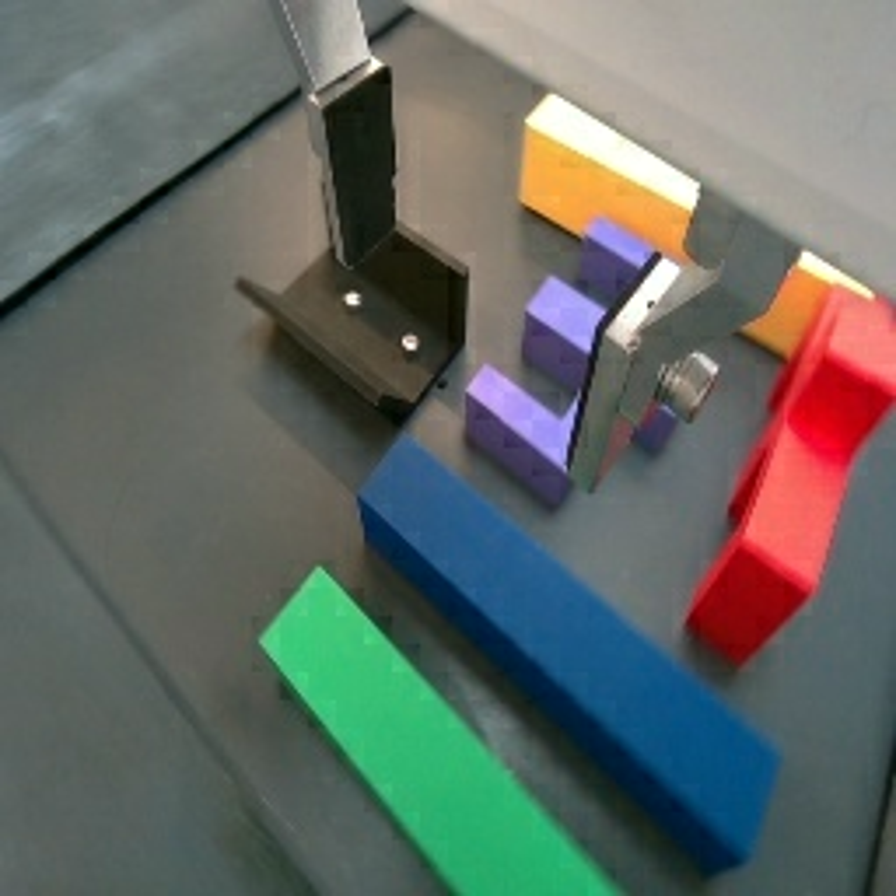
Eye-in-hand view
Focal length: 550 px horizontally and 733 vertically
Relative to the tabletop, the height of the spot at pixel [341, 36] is 20.1cm.
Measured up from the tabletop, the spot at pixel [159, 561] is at 0.0cm.
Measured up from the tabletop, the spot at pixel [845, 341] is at 10.0cm.
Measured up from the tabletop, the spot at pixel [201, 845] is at 2.5cm.
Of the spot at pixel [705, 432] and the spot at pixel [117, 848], the spot at pixel [117, 848] is higher.
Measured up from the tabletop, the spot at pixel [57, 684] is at 1.9cm.
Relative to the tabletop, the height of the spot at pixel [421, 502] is 3.7cm.
